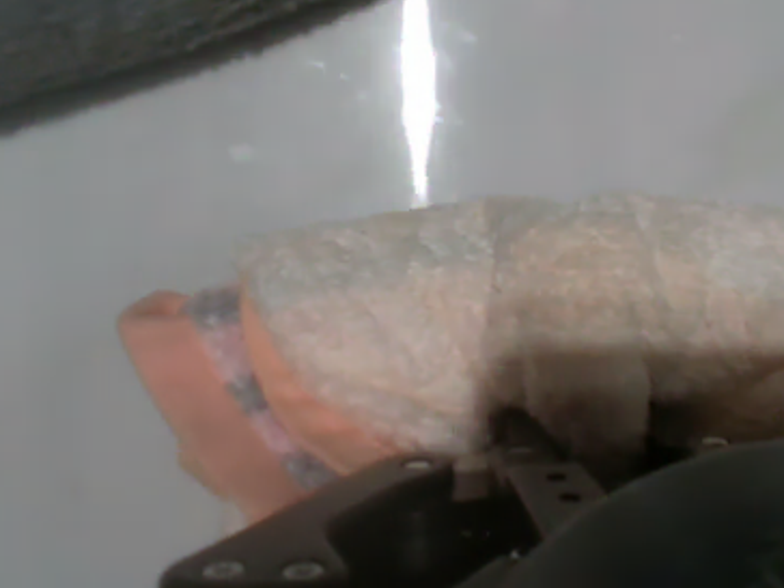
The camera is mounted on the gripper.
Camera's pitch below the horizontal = 85°
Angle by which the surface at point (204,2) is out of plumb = 61°
